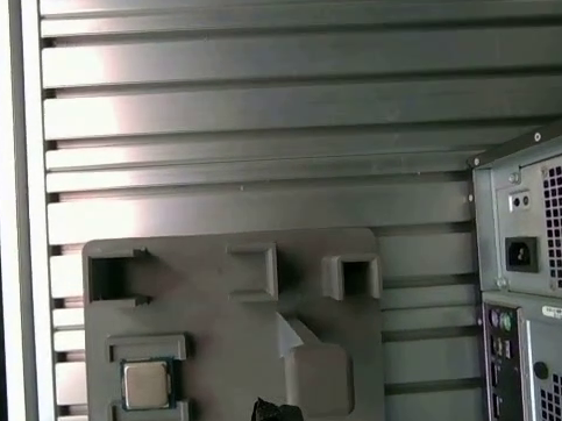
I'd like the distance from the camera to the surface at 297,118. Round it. 36 cm
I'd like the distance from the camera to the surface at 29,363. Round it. 33 cm
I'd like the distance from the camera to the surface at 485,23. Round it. 38 cm
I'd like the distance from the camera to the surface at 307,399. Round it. 20 cm
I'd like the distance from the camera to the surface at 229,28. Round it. 36 cm
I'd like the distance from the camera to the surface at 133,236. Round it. 34 cm
